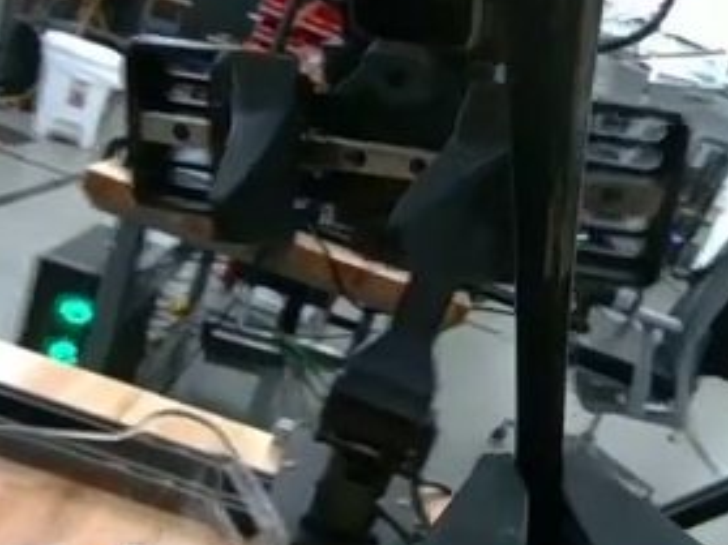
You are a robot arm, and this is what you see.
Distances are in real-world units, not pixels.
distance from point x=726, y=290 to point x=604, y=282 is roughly 2763 millimeters
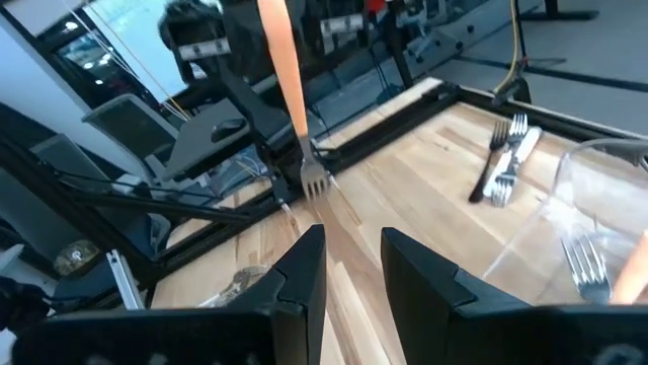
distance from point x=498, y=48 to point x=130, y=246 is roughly 3126 millimeters
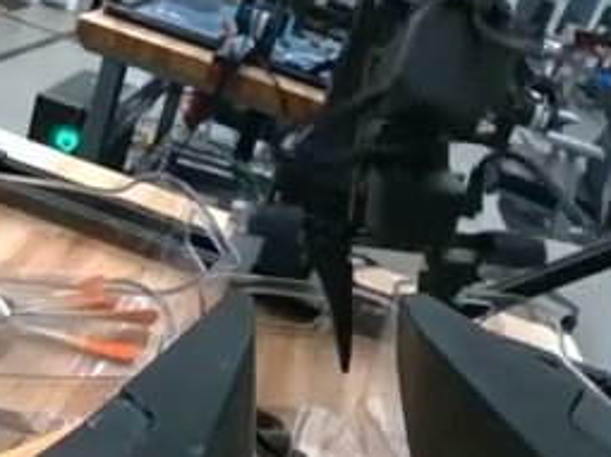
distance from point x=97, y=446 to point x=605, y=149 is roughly 3083 millimeters
